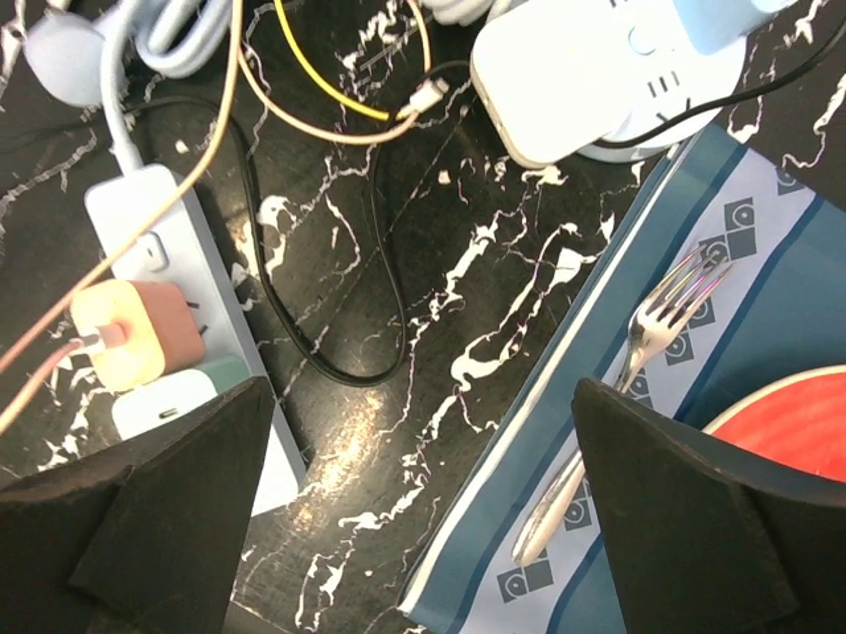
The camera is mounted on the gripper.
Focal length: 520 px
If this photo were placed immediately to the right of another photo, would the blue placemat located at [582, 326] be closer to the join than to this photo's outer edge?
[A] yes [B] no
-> [B] no
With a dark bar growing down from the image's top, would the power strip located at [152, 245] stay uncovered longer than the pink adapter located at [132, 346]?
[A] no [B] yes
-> [A] no
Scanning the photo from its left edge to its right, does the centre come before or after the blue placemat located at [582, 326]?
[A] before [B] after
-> [A] before
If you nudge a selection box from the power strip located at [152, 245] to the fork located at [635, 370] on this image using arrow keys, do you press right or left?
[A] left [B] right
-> [B] right
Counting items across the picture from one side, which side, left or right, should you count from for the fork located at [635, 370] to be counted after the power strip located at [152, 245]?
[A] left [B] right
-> [A] left
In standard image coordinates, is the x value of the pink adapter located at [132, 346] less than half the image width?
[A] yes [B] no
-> [A] yes
